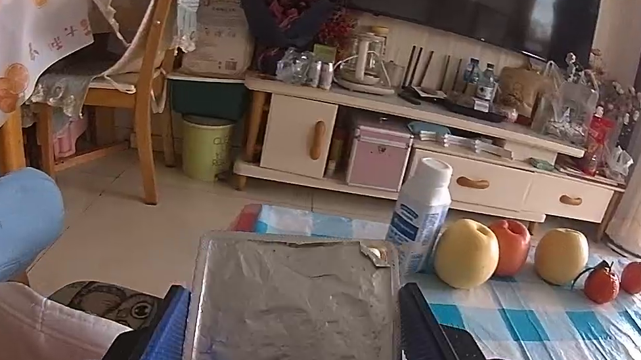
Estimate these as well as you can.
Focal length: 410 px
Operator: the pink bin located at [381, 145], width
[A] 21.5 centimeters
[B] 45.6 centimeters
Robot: A
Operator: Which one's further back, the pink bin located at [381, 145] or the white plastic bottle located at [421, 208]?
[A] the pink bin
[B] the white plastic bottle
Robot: A
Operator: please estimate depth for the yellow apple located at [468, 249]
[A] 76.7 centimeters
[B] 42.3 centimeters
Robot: B
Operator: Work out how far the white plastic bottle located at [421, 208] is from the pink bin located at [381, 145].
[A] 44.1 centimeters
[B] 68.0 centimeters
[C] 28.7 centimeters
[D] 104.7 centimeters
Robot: D
